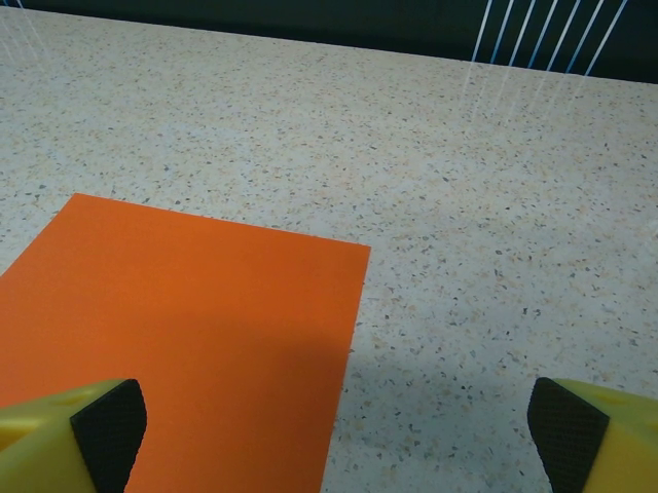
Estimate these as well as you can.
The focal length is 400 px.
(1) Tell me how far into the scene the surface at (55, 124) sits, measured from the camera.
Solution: About 302 mm.
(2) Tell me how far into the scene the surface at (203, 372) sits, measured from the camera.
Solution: About 184 mm.
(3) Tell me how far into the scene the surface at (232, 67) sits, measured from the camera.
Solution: About 365 mm.
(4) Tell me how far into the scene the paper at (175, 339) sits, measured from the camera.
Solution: About 194 mm.
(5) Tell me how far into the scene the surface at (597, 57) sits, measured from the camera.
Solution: About 382 mm.
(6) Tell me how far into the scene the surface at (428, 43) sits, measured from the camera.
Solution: About 401 mm.
